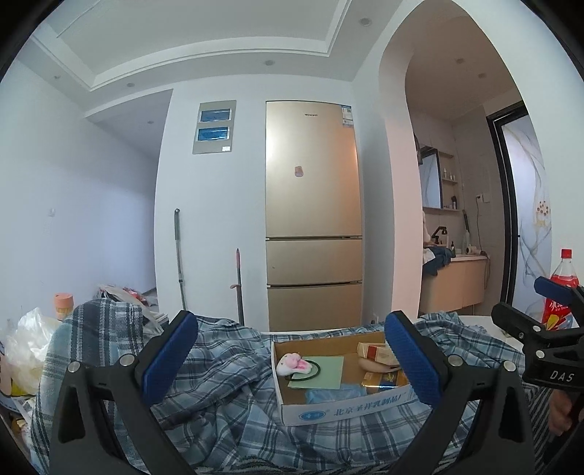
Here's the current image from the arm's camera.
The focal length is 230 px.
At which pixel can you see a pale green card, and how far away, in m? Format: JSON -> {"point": [324, 373], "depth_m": 0.285}
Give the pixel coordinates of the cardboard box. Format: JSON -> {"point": [343, 406]}
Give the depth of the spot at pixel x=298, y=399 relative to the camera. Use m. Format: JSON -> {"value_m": 0.267}
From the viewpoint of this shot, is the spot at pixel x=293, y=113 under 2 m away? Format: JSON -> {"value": true}
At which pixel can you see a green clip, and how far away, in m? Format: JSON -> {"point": null, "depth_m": null}
